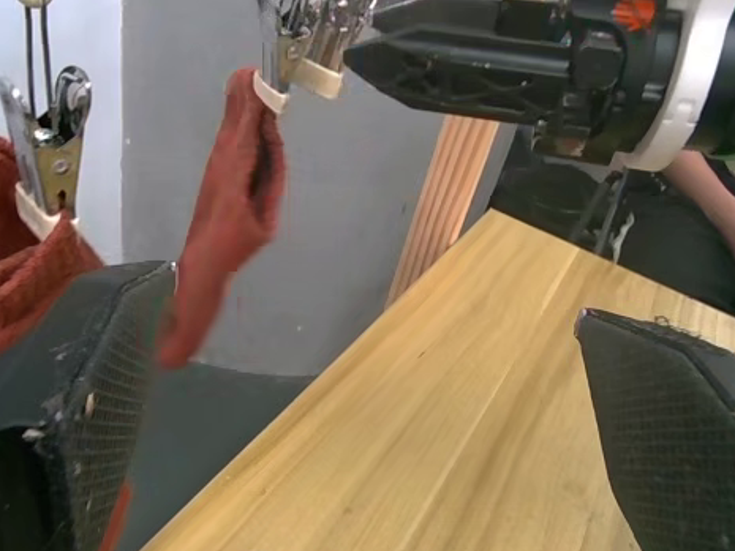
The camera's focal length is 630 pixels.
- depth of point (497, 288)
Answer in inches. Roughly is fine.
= 22
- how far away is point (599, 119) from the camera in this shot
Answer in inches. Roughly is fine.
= 8
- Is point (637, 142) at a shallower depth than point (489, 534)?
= yes
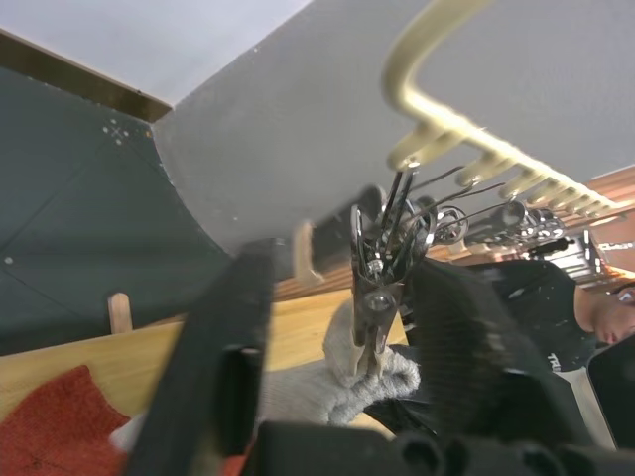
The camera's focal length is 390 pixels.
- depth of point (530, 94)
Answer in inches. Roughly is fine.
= 22
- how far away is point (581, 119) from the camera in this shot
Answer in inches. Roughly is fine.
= 20
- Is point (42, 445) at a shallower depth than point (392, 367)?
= no
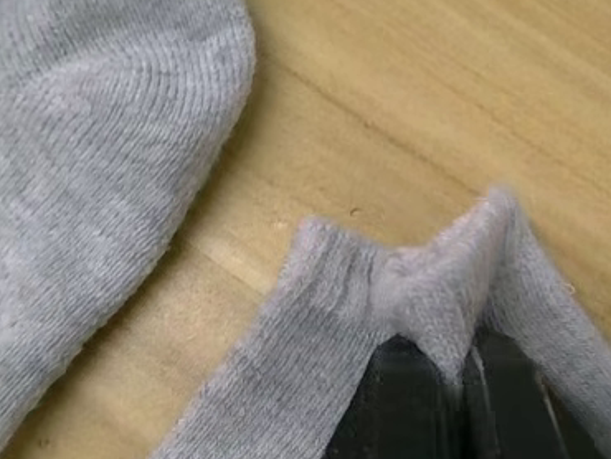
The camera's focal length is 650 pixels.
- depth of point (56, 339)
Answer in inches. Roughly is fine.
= 4
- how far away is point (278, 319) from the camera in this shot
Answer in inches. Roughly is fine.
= 4
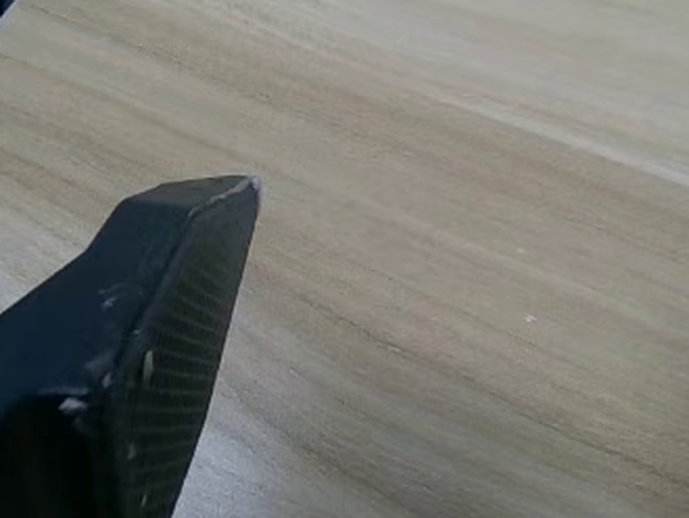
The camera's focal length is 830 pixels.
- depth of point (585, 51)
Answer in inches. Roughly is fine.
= 7
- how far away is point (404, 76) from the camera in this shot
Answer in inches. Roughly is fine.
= 7
